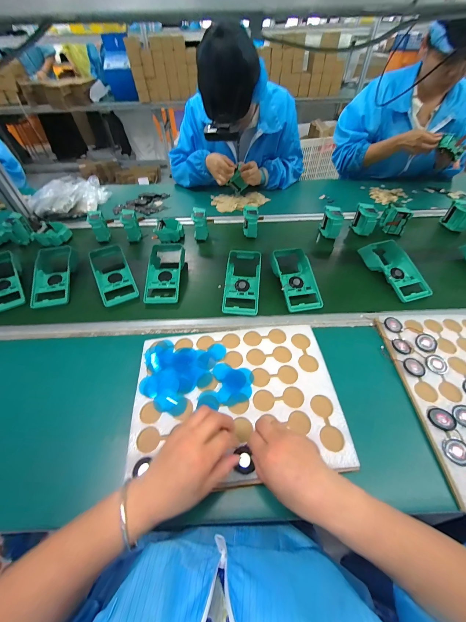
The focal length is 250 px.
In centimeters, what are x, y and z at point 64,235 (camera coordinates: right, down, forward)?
(-52.0, -23.4, 76.0)

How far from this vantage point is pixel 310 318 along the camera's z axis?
535 mm

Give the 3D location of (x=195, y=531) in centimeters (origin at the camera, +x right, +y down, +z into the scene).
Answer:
(-5.3, 31.1, 34.8)

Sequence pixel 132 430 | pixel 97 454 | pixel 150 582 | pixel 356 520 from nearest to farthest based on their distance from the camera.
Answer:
pixel 150 582 < pixel 356 520 < pixel 132 430 < pixel 97 454

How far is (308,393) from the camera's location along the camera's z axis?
1.320ft

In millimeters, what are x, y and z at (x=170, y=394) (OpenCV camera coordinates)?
(-101, 136, 400)

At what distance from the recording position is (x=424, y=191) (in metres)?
0.993

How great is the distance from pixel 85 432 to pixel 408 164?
147.0 centimetres

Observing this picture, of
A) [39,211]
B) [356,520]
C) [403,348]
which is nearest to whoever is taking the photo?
[356,520]

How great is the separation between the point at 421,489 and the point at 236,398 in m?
0.298

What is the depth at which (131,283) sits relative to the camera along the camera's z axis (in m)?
0.606

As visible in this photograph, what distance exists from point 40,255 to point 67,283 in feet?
0.422

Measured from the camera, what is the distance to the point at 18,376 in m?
0.564

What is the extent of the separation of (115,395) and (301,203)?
3.175 feet

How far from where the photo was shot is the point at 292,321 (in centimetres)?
52.6

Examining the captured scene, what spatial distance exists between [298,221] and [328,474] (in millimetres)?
706

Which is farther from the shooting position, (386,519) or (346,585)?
(386,519)

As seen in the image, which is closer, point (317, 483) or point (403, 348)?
point (317, 483)

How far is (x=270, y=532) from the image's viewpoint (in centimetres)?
37.0

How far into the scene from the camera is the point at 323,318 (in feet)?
1.779

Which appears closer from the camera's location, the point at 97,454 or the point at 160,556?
the point at 160,556

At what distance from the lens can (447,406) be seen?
0.401m

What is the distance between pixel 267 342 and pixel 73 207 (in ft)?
2.659
